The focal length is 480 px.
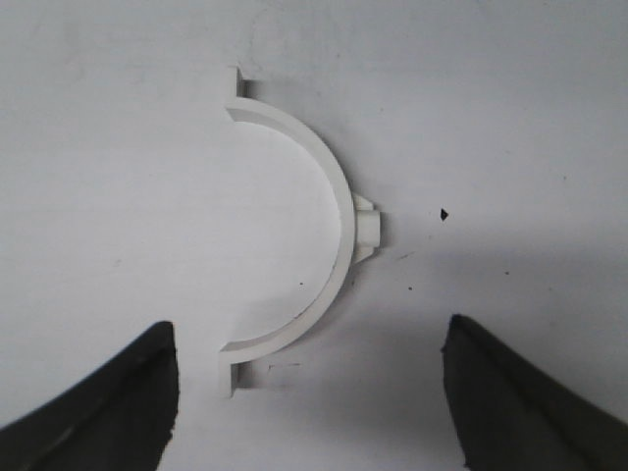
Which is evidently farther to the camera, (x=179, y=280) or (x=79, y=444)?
(x=179, y=280)

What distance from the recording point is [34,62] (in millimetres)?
250

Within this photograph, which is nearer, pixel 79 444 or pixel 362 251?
pixel 79 444

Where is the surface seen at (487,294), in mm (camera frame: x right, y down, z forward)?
(86, 34, 236)

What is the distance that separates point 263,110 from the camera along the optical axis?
0.739 feet

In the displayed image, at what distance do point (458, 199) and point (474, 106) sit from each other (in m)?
0.048

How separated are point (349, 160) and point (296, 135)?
31 millimetres

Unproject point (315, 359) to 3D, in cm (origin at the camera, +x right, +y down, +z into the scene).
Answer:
(0.2, 6.6, 23.5)

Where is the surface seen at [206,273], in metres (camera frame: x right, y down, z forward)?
(-0.052, 0.024, 0.240)

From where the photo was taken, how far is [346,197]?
0.727ft

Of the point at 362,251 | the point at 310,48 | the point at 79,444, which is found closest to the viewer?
the point at 79,444

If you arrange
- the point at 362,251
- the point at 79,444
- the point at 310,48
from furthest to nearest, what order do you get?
the point at 310,48, the point at 362,251, the point at 79,444

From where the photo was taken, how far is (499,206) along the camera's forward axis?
0.240 meters

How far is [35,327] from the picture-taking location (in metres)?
0.238

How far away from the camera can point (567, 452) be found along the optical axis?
0.213 feet

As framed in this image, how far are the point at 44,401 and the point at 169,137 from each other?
5.58 inches

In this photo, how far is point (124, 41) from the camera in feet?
0.822

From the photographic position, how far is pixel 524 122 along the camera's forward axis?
24.3cm

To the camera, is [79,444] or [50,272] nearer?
[79,444]

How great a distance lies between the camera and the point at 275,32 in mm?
250

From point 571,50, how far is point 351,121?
11.7 centimetres

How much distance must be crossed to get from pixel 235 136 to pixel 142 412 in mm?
174

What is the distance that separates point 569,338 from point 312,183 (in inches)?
5.70
